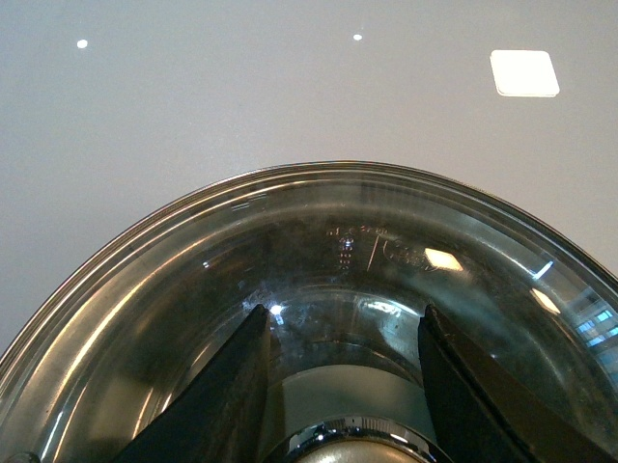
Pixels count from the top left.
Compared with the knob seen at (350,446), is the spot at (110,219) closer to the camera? No
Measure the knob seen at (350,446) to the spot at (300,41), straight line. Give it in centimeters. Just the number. 41.5
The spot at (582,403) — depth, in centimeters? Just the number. 13.9
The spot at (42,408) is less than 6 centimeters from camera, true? No
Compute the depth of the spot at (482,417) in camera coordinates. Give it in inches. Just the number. 2.7
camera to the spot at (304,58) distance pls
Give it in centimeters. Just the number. 39.3
